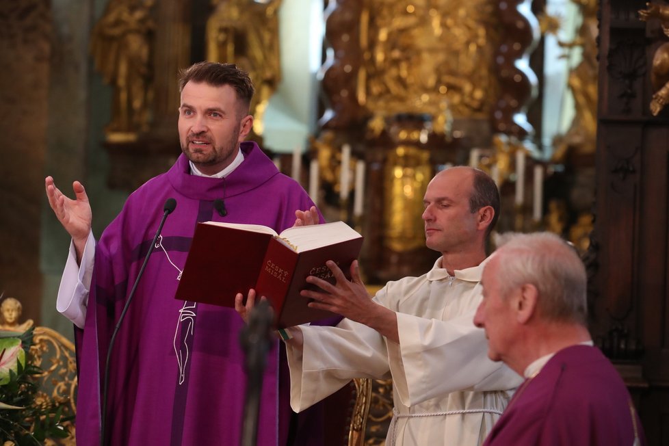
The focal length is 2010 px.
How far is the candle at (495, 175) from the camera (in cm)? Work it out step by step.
Edges: (496, 164), (497, 187)
Real size ≈ 19.6 cm
Apparent size = √((497 − 496)² + (187 − 164)²) = 23 px
Depth = focal length × real size ÷ apparent size = 2010 × 19.6 ÷ 23 = 1712.9 cm
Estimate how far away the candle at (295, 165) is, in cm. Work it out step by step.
Edges: (297, 148), (295, 180)
Real size ≈ 27.4 cm
Apparent size = √((297 − 295)² + (180 − 148)²) = 32 px
Depth = focal length × real size ÷ apparent size = 2010 × 27.4 ÷ 32 = 1721.1 cm
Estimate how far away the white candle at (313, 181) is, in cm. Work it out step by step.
Edges: (316, 159), (314, 204)
Real size ≈ 36.1 cm
Apparent size = √((316 − 314)² + (204 − 159)²) = 45 px
Depth = focal length × real size ÷ apparent size = 2010 × 36.1 ÷ 45 = 1612.5 cm
